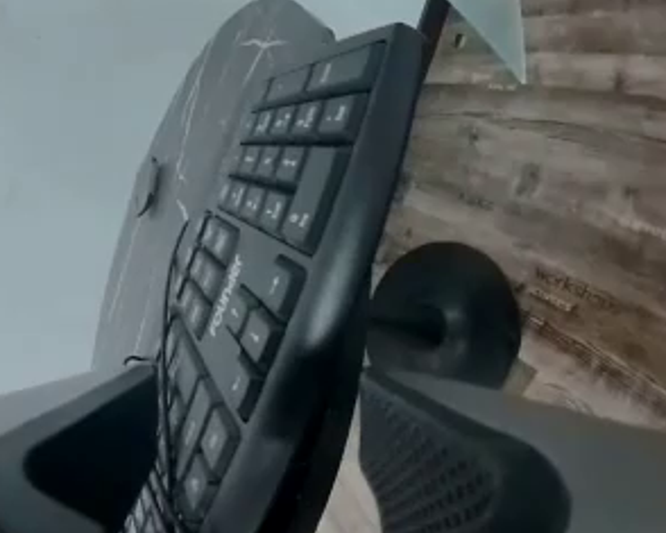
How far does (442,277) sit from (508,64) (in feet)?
1.798

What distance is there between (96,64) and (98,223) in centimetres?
37.9

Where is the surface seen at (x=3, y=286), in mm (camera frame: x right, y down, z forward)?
(-804, 89, 615)

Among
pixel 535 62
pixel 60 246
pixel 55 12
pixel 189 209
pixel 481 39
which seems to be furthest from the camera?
pixel 481 39

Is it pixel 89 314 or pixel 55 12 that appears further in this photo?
pixel 89 314

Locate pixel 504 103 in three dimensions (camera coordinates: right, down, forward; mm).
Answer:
(471, -407, 834)

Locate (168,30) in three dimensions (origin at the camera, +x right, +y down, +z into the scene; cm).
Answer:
(-35.0, -52.6, 58.9)

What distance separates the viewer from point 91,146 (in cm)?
60.9

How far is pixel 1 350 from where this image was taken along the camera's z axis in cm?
67.0

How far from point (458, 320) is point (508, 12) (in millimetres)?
793

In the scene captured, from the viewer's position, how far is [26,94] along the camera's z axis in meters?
0.479

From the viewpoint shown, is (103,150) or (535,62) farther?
(535,62)

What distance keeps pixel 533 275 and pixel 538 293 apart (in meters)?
0.041

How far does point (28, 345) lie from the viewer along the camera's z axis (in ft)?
2.325

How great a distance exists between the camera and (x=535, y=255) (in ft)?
2.481

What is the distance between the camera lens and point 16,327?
67.3 cm

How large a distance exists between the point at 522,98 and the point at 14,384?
5.275ft

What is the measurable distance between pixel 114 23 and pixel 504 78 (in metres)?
0.993

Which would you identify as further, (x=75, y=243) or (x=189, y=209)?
(x=75, y=243)

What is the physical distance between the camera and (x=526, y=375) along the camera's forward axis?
0.730 metres

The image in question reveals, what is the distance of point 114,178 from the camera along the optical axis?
668mm

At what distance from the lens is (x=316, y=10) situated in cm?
75.5

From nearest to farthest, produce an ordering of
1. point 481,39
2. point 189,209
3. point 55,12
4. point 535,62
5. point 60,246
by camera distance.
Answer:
point 189,209 → point 55,12 → point 60,246 → point 535,62 → point 481,39
